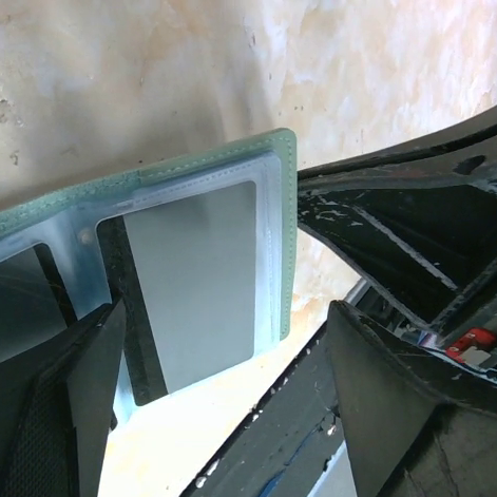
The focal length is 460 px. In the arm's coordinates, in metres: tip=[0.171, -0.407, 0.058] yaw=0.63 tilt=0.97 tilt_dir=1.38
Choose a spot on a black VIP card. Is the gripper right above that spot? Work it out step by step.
Black VIP card: pixel (1, 311)
Spot straight below the gripper: (182, 296)
Gap right in the picture: about -0.059 m
Gap up in the picture: about 0.008 m, ignoring height (the point only appears below the landing spot because of the viewpoint)
Picture right, in the arm's axes = (cos(yaw), sin(yaw)) = (cos(0.63), sin(0.63)) = (0.808, 0.589)
Picture up, in the arm's axes = (-sin(yaw), cos(yaw)) = (-0.589, 0.808)
Move = gap right * picture right + gap up * picture up = -0.059 * (0.808, 0.589) + 0.008 * (-0.589, 0.808) = (-0.052, -0.028) m
New position = tip + move = (0.171, -0.407) + (-0.052, -0.028) = (0.119, -0.435) m
Distance to move = sqrt((-0.052)^2 + (-0.028)^2) = 0.059 m
Lined up (within 0.02 m)? 0.059 >= 0.02, so no
